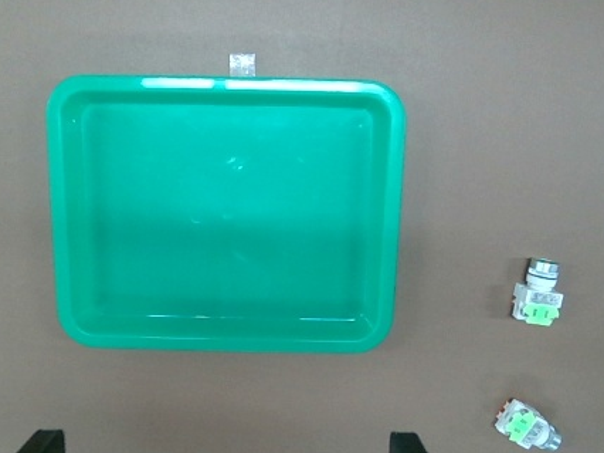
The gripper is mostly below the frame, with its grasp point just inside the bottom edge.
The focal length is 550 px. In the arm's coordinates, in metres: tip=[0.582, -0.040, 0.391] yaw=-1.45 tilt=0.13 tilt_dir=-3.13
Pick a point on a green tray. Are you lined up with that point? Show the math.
Green tray: pixel (68, 215)
Where the gripper would land: (259, 211)
Error right in the picture ~ -0.182 m
Error up in the picture ~ 0.005 m
Picture right, in the arm's axes = (cos(yaw), sin(yaw)) = (cos(-1.45), sin(-1.45)) = (0.121, -0.993)
Picture up, in the arm's axes = (-sin(yaw), cos(yaw)) = (0.993, 0.121)
Move = error right * picture right + error up * picture up = -0.182 * (0.121, -0.993) + 0.005 * (0.993, 0.121) = (-0.017, 0.181) m
Target = tip + move = (0.582, -0.040) + (-0.017, 0.181) = (0.565, 0.141) m
Length of the move = sqrt((-0.017)**2 + 0.181**2) = 0.182 m
Lined up (within 0.02 m)? 0.182 >= 0.02, so no
